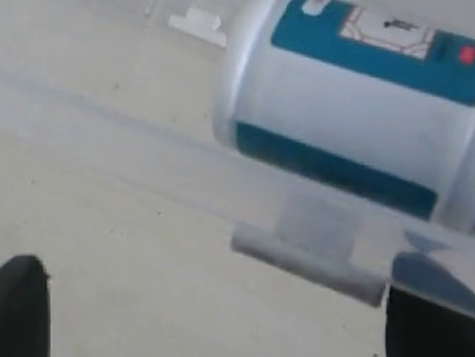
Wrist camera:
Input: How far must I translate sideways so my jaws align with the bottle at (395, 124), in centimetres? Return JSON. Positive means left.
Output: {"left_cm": -2.3}
